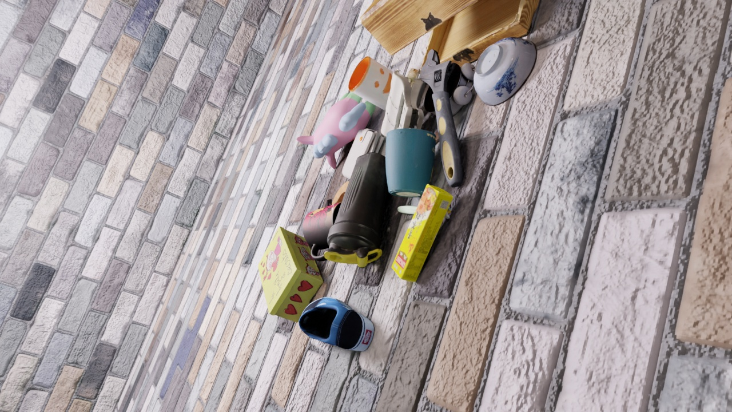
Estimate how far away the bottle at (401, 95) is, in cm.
106.7
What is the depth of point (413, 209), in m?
0.856
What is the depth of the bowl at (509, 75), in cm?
81.4
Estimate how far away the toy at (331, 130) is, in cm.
123.2
